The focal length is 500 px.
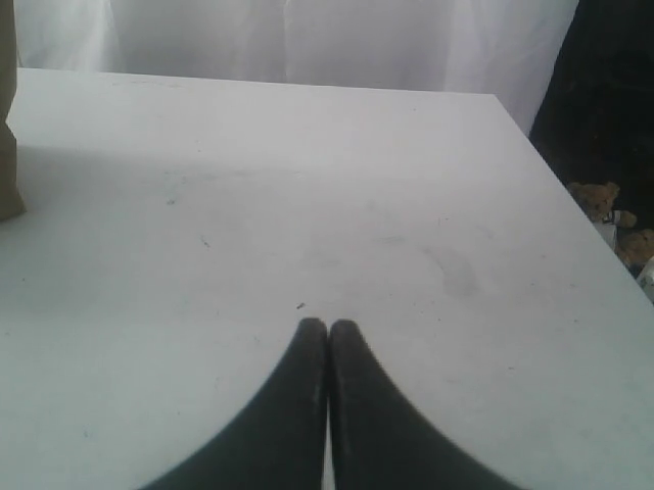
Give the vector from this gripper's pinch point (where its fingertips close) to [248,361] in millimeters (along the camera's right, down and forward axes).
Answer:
(-47, 58, 200)

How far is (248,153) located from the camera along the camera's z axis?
1.794 feet

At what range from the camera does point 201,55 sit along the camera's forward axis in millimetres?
766

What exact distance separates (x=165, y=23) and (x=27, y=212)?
16.13 inches

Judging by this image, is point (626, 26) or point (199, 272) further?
point (626, 26)

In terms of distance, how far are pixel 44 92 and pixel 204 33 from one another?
235 millimetres

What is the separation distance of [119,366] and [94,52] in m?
0.605

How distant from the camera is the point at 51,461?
26.2cm

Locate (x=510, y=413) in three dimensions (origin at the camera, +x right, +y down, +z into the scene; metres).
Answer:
(0.112, 0.117, 0.303)

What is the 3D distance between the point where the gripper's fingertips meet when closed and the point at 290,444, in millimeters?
52

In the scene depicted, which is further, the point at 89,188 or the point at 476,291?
the point at 89,188

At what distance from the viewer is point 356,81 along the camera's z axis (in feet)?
2.588

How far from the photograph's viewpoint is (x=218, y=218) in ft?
1.460

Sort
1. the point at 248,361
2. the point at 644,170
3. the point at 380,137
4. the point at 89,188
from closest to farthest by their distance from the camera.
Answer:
the point at 248,361
the point at 89,188
the point at 380,137
the point at 644,170

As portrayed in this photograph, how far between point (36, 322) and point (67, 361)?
0.045 m

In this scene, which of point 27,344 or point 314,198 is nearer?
point 27,344

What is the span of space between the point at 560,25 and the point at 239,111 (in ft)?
1.555

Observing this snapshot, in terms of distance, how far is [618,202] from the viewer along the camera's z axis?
1.040 meters

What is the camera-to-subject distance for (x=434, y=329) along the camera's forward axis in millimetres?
354

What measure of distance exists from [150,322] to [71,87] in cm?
44.8

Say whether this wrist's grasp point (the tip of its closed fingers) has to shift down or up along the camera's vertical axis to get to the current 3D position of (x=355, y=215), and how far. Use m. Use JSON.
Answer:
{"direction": "up", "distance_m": 0.035}

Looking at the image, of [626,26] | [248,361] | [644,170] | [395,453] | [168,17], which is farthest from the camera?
[644,170]

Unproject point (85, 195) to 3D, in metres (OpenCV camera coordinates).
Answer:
(-0.215, -0.019, 0.461)

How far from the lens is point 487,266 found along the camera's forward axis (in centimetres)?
41.4

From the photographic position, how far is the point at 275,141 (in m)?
0.574

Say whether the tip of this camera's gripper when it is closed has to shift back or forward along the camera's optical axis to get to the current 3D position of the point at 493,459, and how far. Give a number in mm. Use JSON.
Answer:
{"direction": "forward", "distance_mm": 158}

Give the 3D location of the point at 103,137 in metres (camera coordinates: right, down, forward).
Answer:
(-0.238, -0.087, 0.554)
